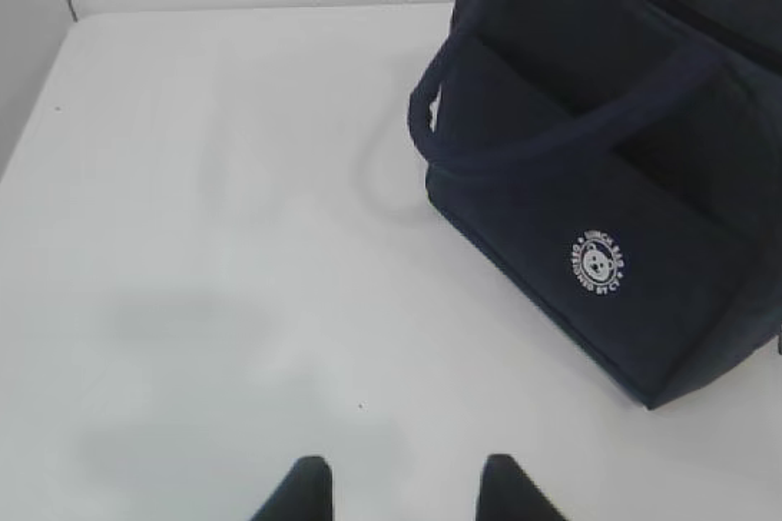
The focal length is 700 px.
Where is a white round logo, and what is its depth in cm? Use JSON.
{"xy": [599, 264], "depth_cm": 36.8}
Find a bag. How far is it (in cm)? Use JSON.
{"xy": [640, 156], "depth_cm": 31.6}
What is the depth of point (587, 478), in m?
0.375
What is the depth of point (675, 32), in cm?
28.4
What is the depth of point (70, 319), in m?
0.444
